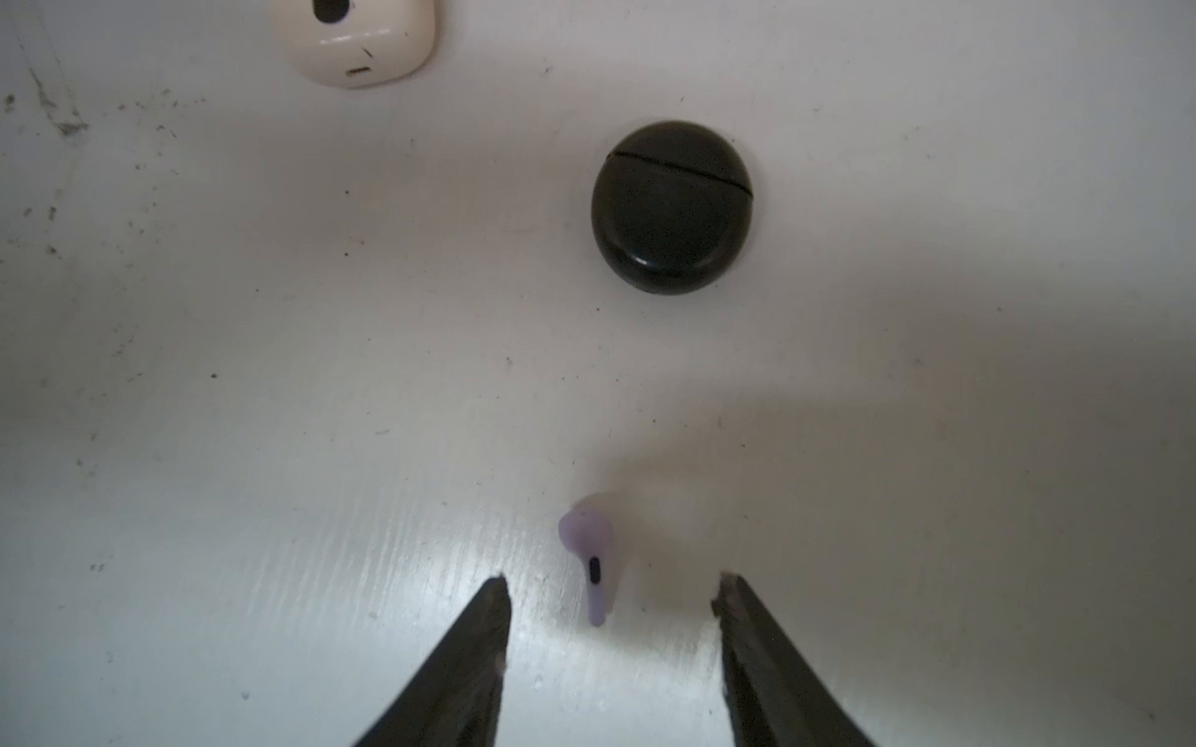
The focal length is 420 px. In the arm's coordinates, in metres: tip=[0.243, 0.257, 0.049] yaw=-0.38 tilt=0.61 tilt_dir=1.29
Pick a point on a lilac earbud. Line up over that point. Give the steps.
Lilac earbud: pixel (587, 533)
Where the gripper would land: (616, 548)
Error right in the image ≈ -0.009 m
Error up in the image ≈ 0.004 m
Image right, in the arm's axes = (cos(yaw), sin(yaw)) = (cos(-0.38), sin(-0.38)) = (0.929, -0.371)
Image up, in the arm's axes = (-sin(yaw), cos(yaw)) = (0.371, 0.929)
Move = error right · image right + error up · image up = -0.009 · (0.929, -0.371) + 0.004 · (0.371, 0.929) = (-0.007, 0.007) m
Target = tip + move = (0.243, 0.257) + (-0.007, 0.007) = (0.236, 0.264) m
Length of the move = √((-0.007)² + 0.007²) = 0.010 m
Lined up before moving (within 0.02 m)? 0.010 < 0.02, so yes
